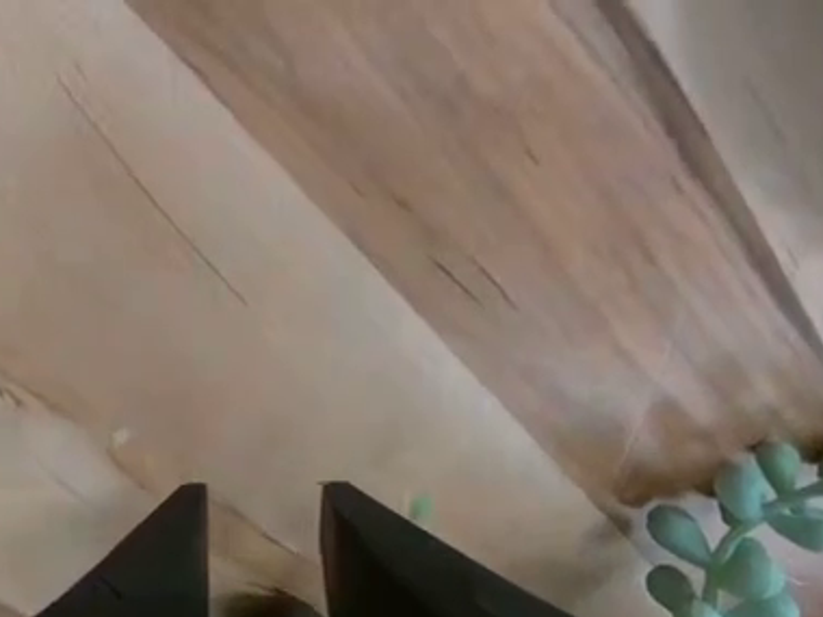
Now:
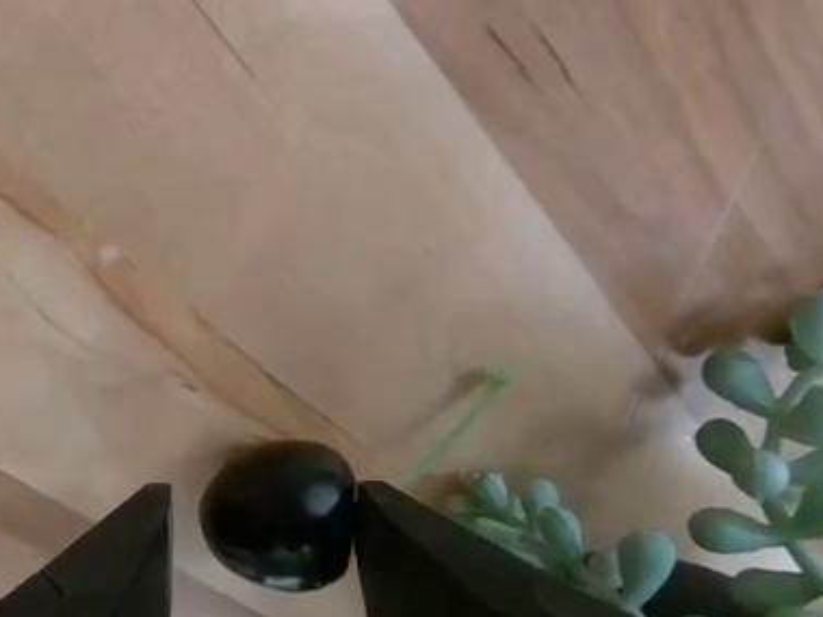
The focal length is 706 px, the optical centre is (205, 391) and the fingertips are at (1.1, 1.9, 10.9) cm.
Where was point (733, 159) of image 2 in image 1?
[651, 351]
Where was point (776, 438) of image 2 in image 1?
[713, 588]
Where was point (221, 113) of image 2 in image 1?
[215, 325]
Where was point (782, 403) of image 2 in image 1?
[716, 557]
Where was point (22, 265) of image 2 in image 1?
[47, 446]
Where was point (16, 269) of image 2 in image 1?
[41, 450]
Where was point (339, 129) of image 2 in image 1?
[315, 336]
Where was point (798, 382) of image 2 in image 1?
[728, 537]
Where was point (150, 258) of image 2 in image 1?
[155, 438]
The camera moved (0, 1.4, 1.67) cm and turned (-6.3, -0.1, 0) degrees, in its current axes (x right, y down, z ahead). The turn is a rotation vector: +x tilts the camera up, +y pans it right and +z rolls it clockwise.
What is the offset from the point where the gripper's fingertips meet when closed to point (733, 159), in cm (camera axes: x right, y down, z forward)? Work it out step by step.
Same point in image 1: (651, 351)
Lens distortion: small
Corrected for the turn = (651, 351) rotated by (6.3, 0.1, 0) degrees = (658, 272)
Shift in y = 272 - 159 = 113 px
Pixels from centre = 272 - 391 = -119 px
Depth = (focal length * move down - pixels from centre * move ahead) / shift = (706 * 1.4 - (-119) * 1.67) / 113 = (988.4 - (-198.73)) / 113 = 1187.13 / 113 = 10.5 cm
Right of the camera ~ 8.0 cm
Down from the camera ~ -3.5 cm
From the fingertips = (right, down, depth) - fingertips = (8.0, -3.5, 10.5) - (1.1, 1.9, 10.9) = (6.9, -5.4, -0.4) cm
Would the fingertips close on that exact spot? no
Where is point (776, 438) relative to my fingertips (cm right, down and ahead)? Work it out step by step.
Same point in image 1: (713, 588)
Lens distortion: small
Corrected for the turn = (713, 588) rotated by (6.3, 0.1, 0) degrees = (703, 507)
Shift in x = 703 - 776 = -73 px
Pixels from centre = 703 - 205 = 498 px
Depth = (focal length * move right - pixels from centre * move ahead) / shift = (706 * 0 - 498 * 1.67) / (-73) = (0 - 831.66) / (-73) = -831.66 / (-73) = 11.4 cm
Right of the camera ~ 9.4 cm
Down from the camera ~ 0.8 cm
From the fingertips = (right, down, depth) - fingertips = (9.4, 0.8, 11.4) - (1.1, 1.9, 10.9) = (8.3, -1.1, 0.5) cm
Would the fingertips close on that exact spot? no
